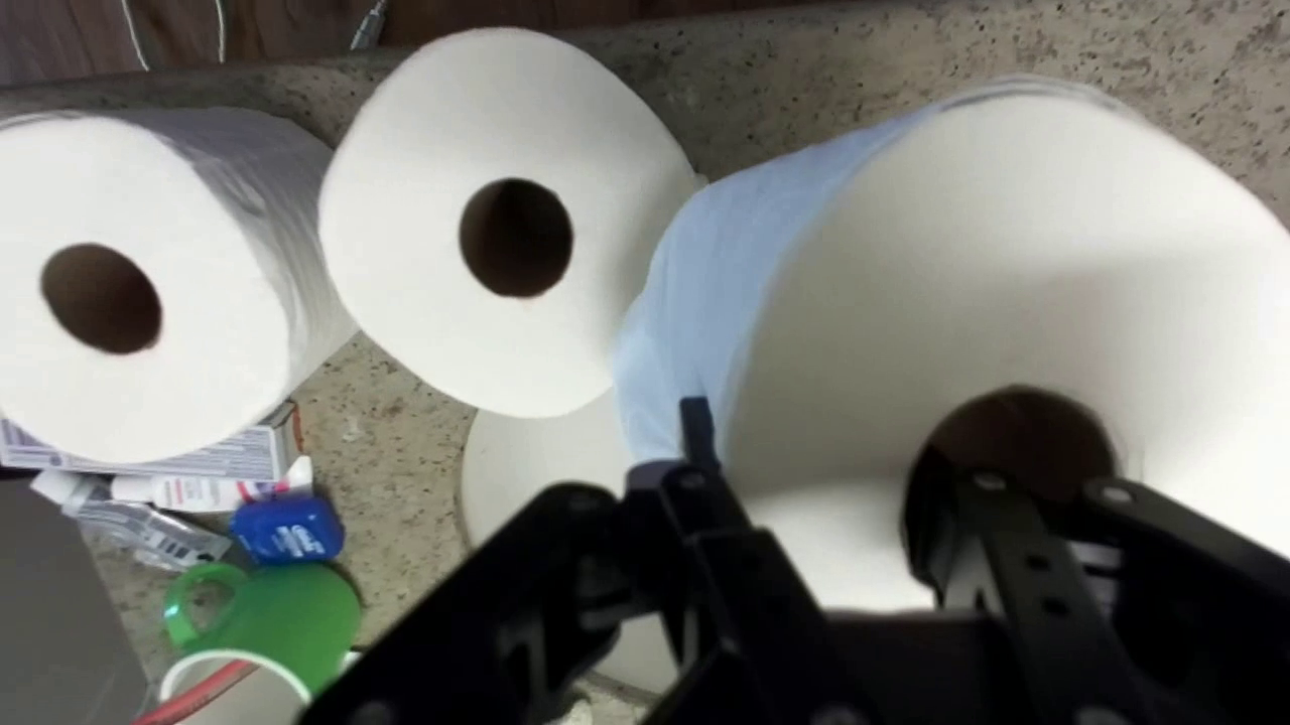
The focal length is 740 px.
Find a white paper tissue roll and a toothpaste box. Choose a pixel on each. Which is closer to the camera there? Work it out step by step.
White paper tissue roll: at (508, 187), depth ≈ 27.1 cm
Toothpaste box: at (253, 456), depth ≈ 39.0 cm
Comparison: 27.1 < 39.0
Closer: white paper tissue roll
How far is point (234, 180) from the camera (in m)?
0.269
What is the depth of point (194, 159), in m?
0.255
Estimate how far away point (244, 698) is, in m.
0.404
